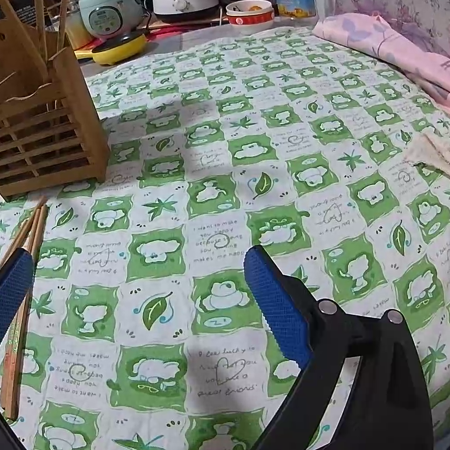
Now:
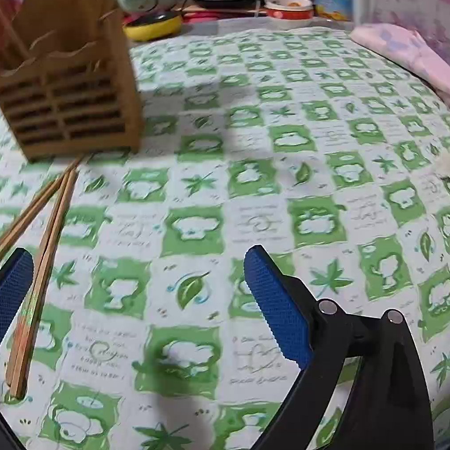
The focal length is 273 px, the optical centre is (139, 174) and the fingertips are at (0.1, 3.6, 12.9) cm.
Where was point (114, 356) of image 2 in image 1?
[90, 376]
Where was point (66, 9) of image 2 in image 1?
[21, 52]
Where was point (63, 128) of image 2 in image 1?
[31, 166]
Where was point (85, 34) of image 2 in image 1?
[39, 76]
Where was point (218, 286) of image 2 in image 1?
[181, 305]
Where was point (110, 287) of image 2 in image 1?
[83, 313]
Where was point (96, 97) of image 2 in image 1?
[58, 133]
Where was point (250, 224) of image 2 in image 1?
[210, 242]
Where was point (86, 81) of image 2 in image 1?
[47, 119]
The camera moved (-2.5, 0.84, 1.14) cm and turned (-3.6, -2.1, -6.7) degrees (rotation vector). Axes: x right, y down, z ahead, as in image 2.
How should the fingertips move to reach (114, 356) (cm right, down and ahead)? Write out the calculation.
Same point in image 1: (90, 376)
Lens distortion: too large to triangulate
Estimated depth: about 13.3 cm
Right of the camera: about -1.4 cm
Down from the camera: about 10.6 cm
From the fingertips = (right, down, depth) - fingertips = (-1.4, 10.6, 13.3) - (0.1, 3.6, 12.9) = (-1.5, 7.0, 0.4) cm
Between the fingers? no
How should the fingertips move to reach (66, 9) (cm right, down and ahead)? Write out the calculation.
Same point in image 1: (21, 52)
Lens distortion: too large to triangulate
Estimated depth: about 23.7 cm
Right of the camera: about -7.5 cm
Down from the camera: about -17.0 cm
From the fingertips = (right, down, depth) - fingertips = (-7.5, -17.0, 23.7) - (0.1, 3.6, 12.9) = (-7.6, -20.6, 10.8) cm
Between the fingers? no
